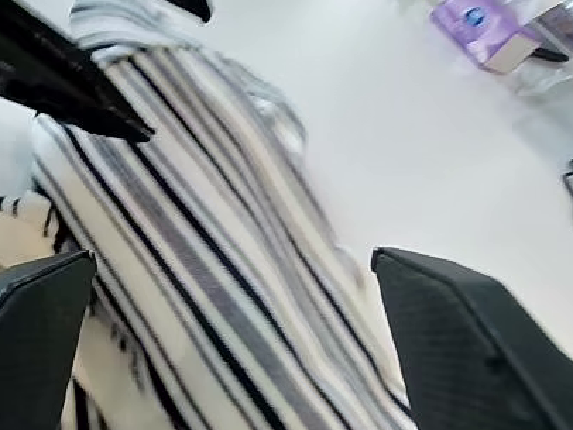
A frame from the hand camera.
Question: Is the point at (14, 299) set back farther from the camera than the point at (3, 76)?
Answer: No

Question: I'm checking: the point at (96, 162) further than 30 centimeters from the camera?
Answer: No

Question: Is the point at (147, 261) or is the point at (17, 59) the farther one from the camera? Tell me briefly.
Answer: The point at (147, 261), it's more distant.

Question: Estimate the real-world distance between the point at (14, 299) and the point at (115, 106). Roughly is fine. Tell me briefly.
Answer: roughly 8 centimeters

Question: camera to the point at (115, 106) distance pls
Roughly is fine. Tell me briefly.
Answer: 13 centimeters or so.

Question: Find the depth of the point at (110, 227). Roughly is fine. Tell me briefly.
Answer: It's 14 centimeters away.

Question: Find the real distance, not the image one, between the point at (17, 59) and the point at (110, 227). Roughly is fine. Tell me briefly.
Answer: Around 6 centimeters, point to point.

